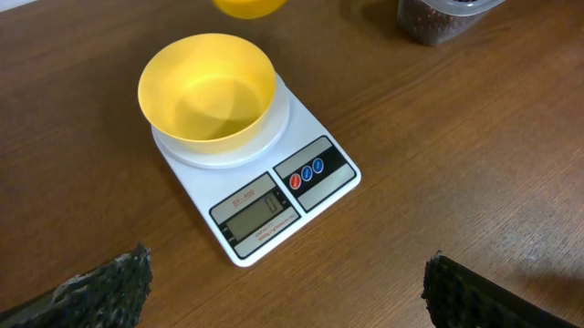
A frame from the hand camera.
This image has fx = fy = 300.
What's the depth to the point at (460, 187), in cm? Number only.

32.2

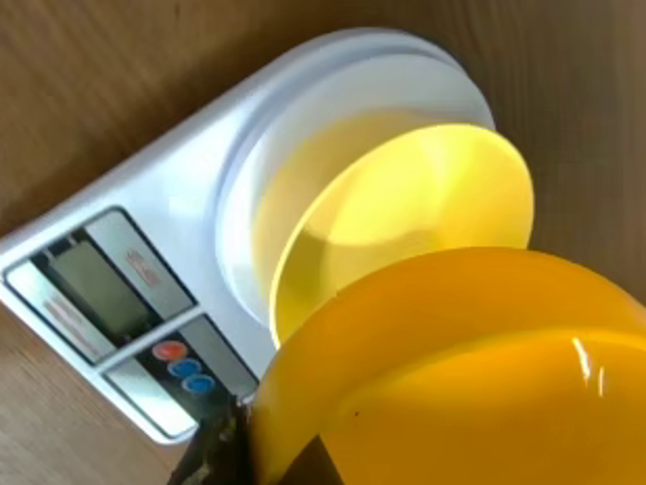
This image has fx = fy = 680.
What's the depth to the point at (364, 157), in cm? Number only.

22.8

